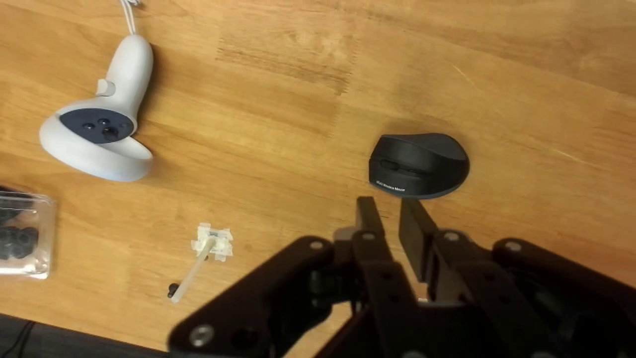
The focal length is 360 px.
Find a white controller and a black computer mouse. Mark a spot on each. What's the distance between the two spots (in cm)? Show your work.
White controller: pixel (112, 104), depth ≈ 35.0 cm
Black computer mouse: pixel (422, 161), depth ≈ 35.4 cm
Offset across the image ≈ 30.4 cm
Depth offset = 35.4 - 35.0 = 0.4 cm
Total distance = √(offset across the image² + depth offset²) = √(30.4² + 0.4²) = 30.4 cm
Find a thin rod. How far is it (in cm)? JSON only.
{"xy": [194, 271], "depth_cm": 38.3}
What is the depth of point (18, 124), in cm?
40.0
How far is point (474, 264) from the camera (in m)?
0.103
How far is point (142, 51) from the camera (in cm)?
34.8
